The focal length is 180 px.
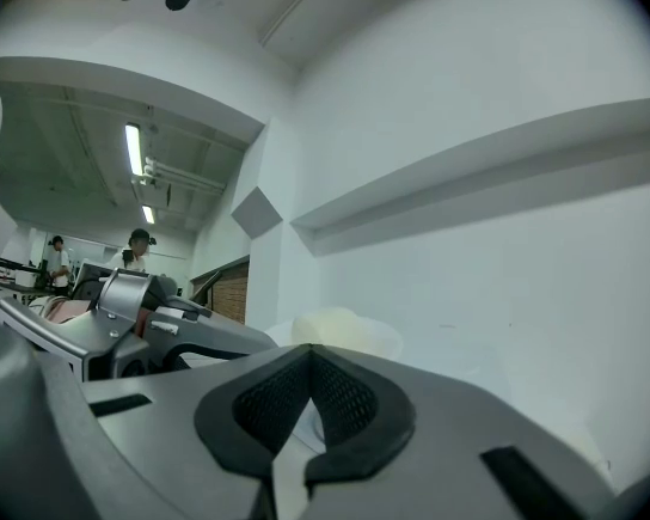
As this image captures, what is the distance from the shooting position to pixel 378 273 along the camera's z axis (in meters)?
0.664

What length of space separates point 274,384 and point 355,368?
1.53 inches

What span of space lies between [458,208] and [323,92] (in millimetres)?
1057

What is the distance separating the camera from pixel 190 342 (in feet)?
0.340

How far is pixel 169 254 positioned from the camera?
3784 millimetres

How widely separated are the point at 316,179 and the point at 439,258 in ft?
1.933

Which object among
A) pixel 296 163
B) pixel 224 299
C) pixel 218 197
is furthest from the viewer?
pixel 218 197

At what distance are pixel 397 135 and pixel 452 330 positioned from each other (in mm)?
619

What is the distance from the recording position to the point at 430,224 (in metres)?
0.546

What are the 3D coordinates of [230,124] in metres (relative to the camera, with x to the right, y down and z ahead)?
(-0.609, -0.882, 0.917)

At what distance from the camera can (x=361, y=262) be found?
2.385 ft

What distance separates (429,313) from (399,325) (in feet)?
0.357

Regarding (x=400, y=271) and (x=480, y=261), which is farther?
(x=400, y=271)

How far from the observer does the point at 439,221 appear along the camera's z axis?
1.728ft

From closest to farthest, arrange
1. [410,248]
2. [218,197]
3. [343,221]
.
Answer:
[410,248], [343,221], [218,197]

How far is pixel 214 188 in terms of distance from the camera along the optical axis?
2671 mm

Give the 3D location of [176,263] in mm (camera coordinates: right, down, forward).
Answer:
(-3902, 103, 3887)

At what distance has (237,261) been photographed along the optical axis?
159.2 cm

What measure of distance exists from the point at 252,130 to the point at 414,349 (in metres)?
1.460

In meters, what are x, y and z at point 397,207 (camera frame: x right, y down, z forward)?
(0.273, -0.197, 0.642)

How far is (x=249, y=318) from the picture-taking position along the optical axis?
99.3 centimetres

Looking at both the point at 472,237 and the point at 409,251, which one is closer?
the point at 472,237

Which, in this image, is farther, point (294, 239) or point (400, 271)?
point (294, 239)
